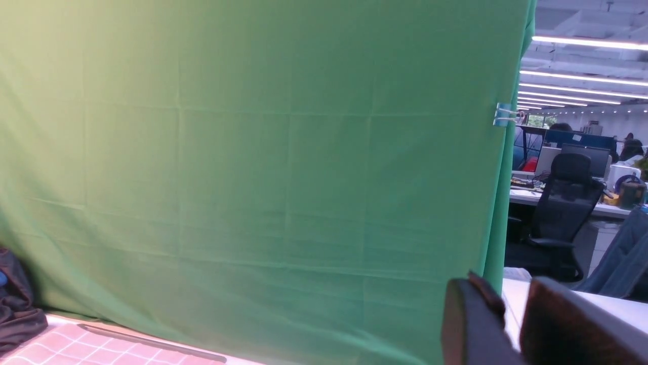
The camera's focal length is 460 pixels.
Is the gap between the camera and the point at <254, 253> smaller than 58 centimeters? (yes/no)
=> No.
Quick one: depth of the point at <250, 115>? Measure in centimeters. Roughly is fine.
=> That's 70 centimeters.
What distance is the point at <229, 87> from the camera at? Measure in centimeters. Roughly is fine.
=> Approximately 70 centimeters.
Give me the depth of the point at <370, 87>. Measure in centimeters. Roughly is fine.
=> I'd estimate 65 centimeters.
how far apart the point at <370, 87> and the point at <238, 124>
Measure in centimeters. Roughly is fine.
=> Estimated: 21 centimeters.
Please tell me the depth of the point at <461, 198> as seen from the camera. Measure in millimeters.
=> It's 668 millimeters away.
